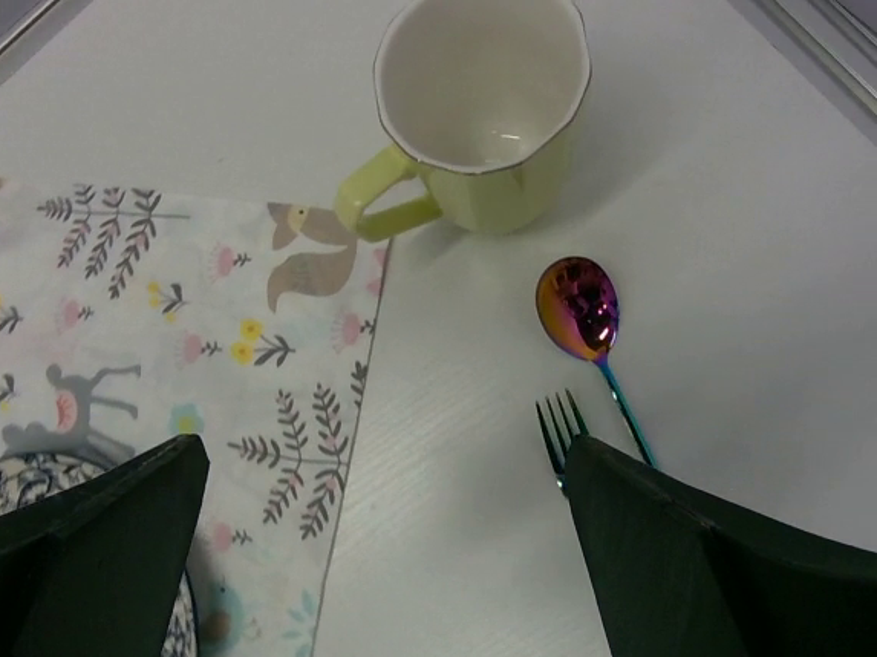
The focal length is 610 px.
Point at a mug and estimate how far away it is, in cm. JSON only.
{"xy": [481, 80], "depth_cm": 26.8}
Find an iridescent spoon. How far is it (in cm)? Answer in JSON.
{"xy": [576, 291], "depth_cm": 29.2}
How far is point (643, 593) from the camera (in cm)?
10.3
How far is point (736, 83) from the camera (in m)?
0.307
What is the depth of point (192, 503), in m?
0.140
